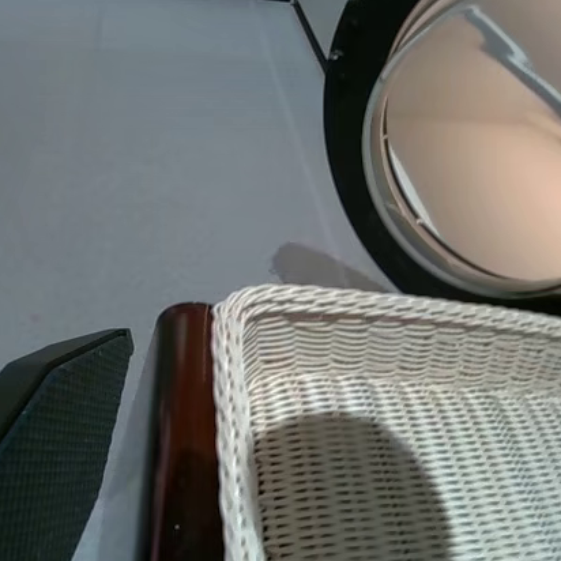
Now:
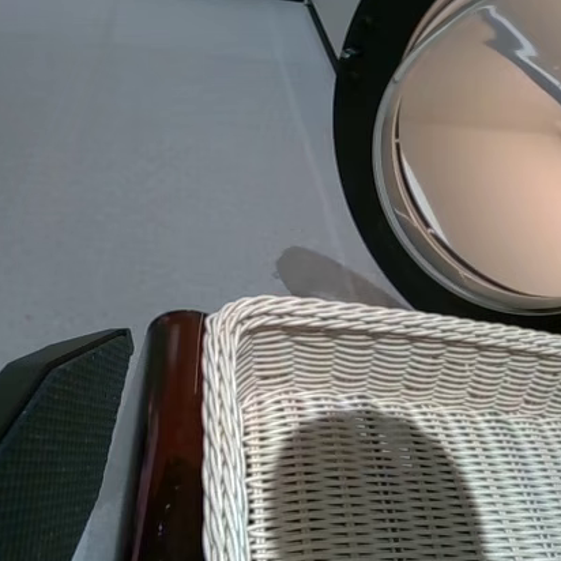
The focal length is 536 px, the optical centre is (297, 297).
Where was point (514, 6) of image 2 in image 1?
[494, 6]
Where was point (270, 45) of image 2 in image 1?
[258, 45]
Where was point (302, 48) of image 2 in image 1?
[290, 47]
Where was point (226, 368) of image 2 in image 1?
[234, 351]
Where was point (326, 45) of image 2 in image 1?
[313, 45]
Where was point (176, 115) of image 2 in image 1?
[168, 116]
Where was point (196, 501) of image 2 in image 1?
[211, 474]
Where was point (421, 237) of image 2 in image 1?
[410, 227]
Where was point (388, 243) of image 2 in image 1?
[380, 235]
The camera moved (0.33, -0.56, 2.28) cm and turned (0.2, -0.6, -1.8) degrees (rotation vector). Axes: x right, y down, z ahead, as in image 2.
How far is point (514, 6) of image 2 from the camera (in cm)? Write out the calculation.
In image 1: (494, 6)
Lens distortion: too large to triangulate
Depth ≈ 37.7 cm
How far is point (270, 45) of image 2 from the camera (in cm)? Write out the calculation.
In image 1: (258, 45)
Lens distortion: small
Corrected for the turn = (258, 45) rotated by (-0.2, 0.6, 1.8) degrees = (272, 46)
Shift in x = 272 − 270 = 2 px, too small to triangulate
Depth ≈ 139.8 cm
